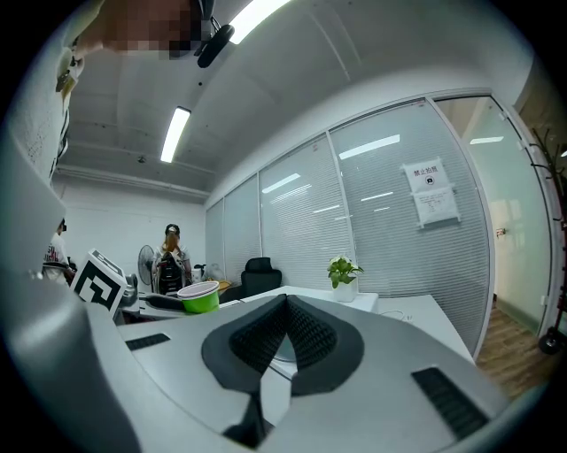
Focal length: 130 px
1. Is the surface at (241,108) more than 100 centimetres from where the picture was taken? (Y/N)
Y.
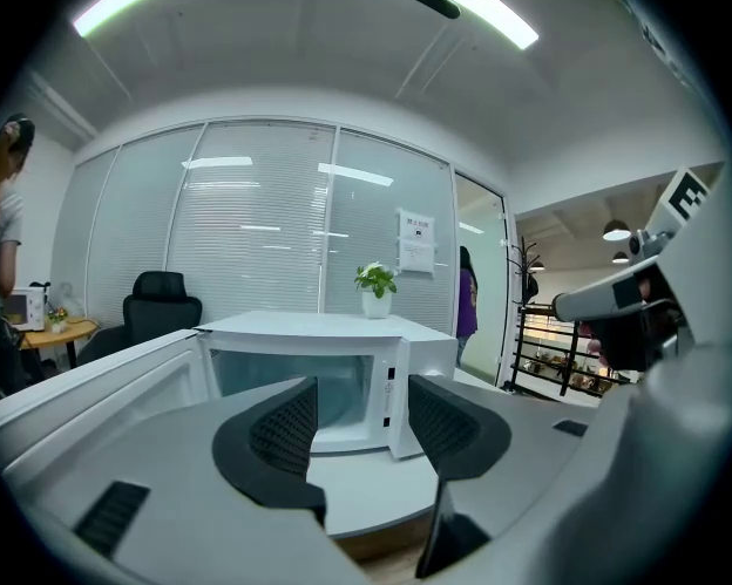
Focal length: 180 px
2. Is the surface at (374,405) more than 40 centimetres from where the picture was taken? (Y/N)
N.
